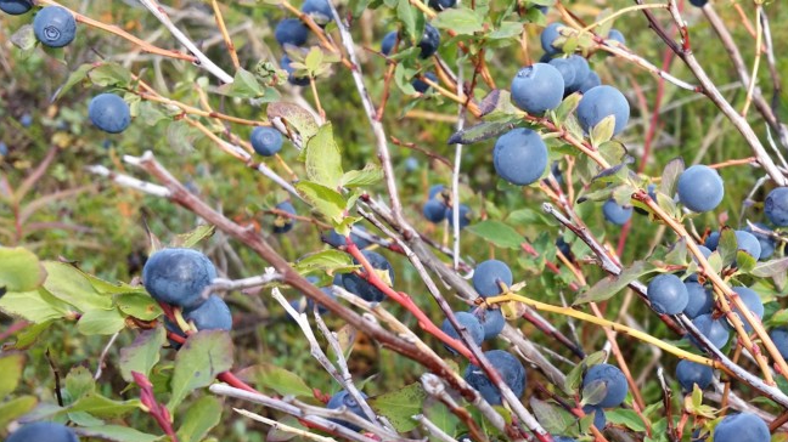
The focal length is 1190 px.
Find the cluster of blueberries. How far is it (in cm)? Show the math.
Pixel: (549, 95)
Edge pixels: (501, 177), (613, 30)
Apparent size = sqrt((613 - 501)^2 + (177 - 30)^2) = 185 px
Real size: about 2.7 cm
Depth = focal length * real size / apparent size = 1190 * 2.7 / 185 = 17.4 cm
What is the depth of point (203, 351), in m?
0.14
